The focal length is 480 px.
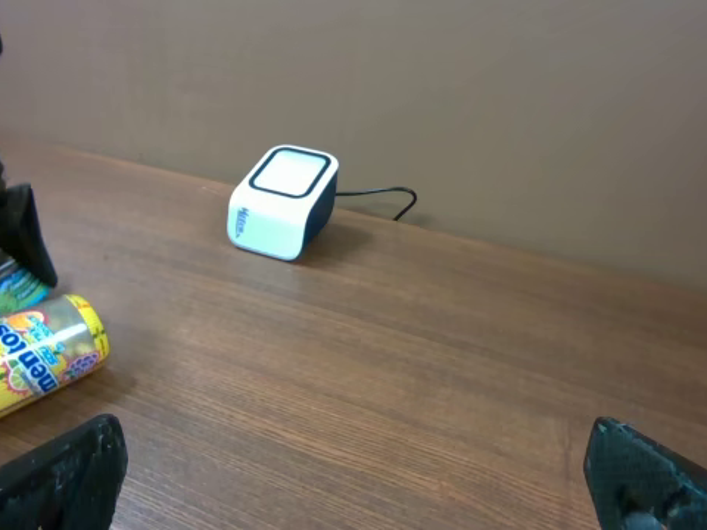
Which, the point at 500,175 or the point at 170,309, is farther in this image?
the point at 500,175

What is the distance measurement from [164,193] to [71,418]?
38.6 centimetres

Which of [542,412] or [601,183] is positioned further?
[601,183]

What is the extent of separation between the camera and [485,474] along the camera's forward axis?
11.80 inches

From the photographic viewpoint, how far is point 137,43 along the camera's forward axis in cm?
64.9

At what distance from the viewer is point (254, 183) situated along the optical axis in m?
0.514

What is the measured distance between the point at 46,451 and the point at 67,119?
0.819 metres

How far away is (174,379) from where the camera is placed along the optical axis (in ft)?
1.127

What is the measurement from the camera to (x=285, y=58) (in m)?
0.596

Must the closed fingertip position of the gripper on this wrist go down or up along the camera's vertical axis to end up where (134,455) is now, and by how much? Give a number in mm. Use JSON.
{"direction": "down", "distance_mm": 79}

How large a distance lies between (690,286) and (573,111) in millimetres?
255

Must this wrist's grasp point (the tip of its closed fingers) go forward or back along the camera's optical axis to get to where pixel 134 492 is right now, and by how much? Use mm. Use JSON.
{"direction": "forward", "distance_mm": 169}

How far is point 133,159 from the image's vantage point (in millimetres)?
738

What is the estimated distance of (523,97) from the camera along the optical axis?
1.744 ft

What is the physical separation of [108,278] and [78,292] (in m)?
0.030

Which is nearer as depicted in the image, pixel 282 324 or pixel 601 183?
pixel 282 324

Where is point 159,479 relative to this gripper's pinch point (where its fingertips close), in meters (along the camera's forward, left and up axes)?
(0.178, 0.111, -0.088)

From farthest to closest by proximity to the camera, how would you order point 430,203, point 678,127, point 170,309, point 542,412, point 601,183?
point 430,203
point 601,183
point 678,127
point 170,309
point 542,412

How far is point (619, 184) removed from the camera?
540 mm

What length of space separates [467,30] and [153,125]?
18.04 inches

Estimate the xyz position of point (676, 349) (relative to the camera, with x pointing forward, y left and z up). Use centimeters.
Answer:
(44.5, -30.5, -8.0)

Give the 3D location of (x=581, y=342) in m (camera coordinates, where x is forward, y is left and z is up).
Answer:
(0.438, -0.210, -0.071)

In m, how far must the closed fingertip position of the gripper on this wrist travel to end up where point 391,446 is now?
0.234

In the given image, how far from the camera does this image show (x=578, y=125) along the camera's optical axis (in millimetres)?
528

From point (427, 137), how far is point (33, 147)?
60.6 centimetres

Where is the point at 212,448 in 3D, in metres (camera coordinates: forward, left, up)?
(0.296, 0.087, -0.113)

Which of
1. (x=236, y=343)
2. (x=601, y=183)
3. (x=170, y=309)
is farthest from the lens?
(x=601, y=183)
